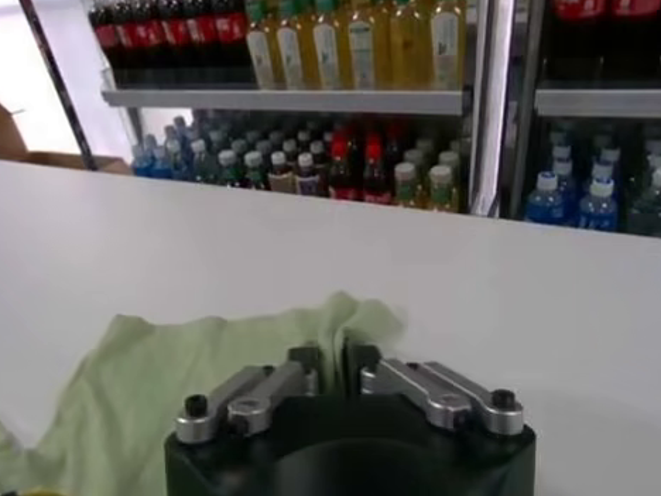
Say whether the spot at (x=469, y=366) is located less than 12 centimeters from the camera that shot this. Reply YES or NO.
NO
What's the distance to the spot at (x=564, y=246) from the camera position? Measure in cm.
roughly 27.1 centimeters
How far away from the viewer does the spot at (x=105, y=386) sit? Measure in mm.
roughly 228 millimeters
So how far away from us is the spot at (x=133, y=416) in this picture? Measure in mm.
roughly 211 millimeters
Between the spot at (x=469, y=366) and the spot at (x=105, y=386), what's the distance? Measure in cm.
roughly 17.5 centimeters
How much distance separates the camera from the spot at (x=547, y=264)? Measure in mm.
roughly 259 millimeters
